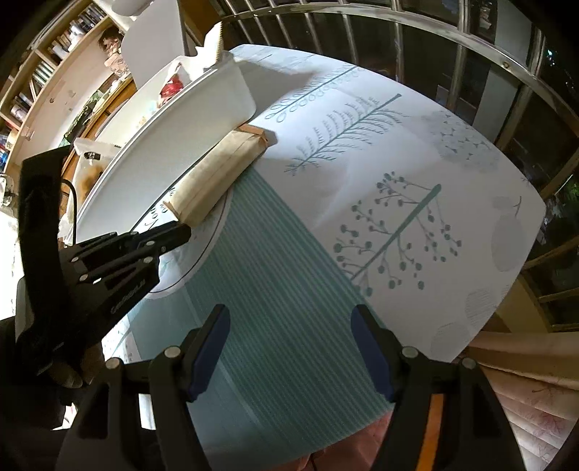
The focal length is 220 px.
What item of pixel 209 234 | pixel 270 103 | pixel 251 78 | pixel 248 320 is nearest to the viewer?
pixel 248 320

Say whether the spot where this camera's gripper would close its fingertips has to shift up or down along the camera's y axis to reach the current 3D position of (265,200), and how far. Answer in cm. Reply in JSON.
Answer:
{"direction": "up", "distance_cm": 7.9}

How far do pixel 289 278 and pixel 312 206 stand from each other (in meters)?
0.06

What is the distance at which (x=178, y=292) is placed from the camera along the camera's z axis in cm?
19.3

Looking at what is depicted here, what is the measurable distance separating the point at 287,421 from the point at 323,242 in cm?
14.1

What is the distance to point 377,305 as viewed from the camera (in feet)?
0.45

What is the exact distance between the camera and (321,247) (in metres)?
0.16

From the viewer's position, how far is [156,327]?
0.627ft

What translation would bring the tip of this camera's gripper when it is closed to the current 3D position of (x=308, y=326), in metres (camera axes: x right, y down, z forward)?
(0.011, 0.018, 0.019)

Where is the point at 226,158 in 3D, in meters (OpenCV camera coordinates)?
(-0.063, -0.088, 0.200)

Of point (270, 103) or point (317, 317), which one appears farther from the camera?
point (270, 103)

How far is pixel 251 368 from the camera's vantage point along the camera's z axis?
0.496 feet

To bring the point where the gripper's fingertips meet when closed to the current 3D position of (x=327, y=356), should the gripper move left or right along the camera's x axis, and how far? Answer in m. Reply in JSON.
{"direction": "right", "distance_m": 0.024}

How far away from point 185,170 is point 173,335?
187 mm

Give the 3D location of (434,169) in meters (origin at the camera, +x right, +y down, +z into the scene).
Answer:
(0.121, -0.067, 0.150)

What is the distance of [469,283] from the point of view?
119 millimetres

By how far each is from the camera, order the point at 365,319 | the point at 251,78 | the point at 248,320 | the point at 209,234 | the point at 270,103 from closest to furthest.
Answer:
the point at 365,319 → the point at 248,320 → the point at 209,234 → the point at 270,103 → the point at 251,78

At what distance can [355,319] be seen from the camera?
4.36 inches

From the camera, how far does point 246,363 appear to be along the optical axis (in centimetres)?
15.4

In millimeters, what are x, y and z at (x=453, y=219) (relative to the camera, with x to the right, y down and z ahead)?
(124, -22, 135)

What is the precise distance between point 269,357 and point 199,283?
0.299 feet

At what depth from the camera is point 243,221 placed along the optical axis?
191mm

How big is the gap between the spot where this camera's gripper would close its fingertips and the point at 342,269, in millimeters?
48

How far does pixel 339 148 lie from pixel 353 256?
0.330 ft

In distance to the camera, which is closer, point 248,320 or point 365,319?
point 365,319

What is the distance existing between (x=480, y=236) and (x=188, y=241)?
260 millimetres
